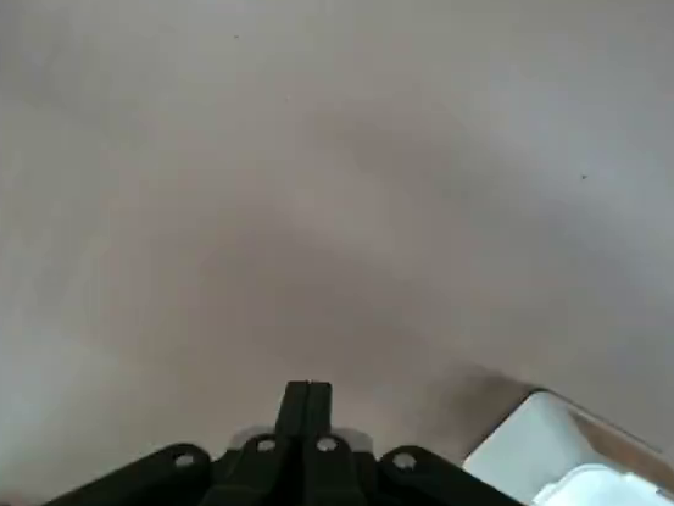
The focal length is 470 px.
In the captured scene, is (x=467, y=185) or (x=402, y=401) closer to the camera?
(x=467, y=185)

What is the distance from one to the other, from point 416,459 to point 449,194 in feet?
1.047

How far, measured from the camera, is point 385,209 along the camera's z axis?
1.316 ft

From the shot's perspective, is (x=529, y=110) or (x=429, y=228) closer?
(x=529, y=110)

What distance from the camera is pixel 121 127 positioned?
37.0cm

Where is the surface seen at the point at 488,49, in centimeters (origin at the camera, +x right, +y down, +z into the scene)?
(11.2, -15.1, 35.0)

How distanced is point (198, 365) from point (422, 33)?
1.173 ft

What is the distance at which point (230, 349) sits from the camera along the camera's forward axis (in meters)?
0.458

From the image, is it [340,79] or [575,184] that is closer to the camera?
[340,79]

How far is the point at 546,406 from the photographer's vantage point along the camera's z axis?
0.466 meters

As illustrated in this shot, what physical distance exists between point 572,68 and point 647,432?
0.400 m

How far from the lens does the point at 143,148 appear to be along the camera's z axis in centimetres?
37.7

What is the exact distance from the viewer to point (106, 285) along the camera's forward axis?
1.403 feet

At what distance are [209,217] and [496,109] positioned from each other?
0.819ft

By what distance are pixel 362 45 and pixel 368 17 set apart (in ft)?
0.063

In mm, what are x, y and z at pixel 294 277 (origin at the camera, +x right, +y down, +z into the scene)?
(-39, 22, 427)

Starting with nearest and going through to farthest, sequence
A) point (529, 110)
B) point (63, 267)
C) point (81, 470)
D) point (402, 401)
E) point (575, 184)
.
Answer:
point (529, 110) < point (575, 184) < point (63, 267) < point (402, 401) < point (81, 470)

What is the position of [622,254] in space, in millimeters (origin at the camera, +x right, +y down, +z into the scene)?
(255, 1, 420)

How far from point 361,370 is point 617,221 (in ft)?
0.882

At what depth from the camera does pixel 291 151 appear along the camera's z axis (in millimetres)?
380

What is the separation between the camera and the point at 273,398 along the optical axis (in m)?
0.483

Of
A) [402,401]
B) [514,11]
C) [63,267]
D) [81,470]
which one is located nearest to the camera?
[514,11]

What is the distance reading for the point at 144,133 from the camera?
372 millimetres
